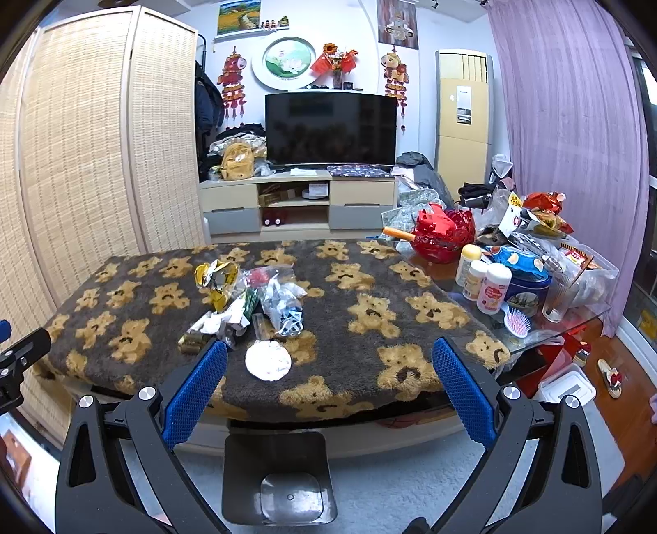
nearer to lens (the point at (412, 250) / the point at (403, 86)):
The point at (412, 250).
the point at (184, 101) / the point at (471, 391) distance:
145 cm.
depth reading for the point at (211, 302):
51 cm.
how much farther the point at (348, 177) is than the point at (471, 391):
158 cm.
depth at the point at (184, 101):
91 cm.
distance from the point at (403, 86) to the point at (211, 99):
168 cm.
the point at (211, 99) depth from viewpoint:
160 cm.
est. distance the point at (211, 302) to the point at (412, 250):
58 cm.
